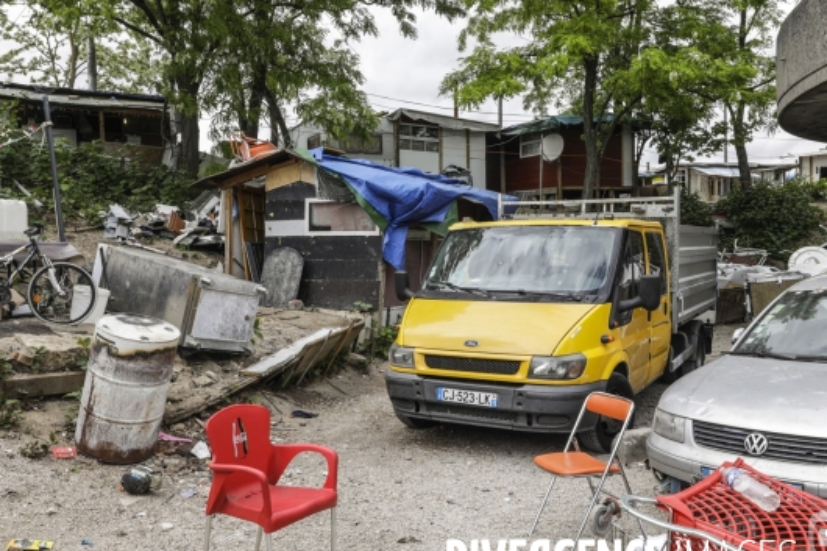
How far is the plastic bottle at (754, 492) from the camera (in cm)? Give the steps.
Opposite edges: (721, 468), (778, 508)
True size ≈ 24.0 cm
Size in the image = √((778 - 721)² + (508 - 468)²) = 70 px
Focal length ≈ 730 px
Distance = focal length × true size / size in the image = 730 × 24.0 / 70 = 250.3 cm
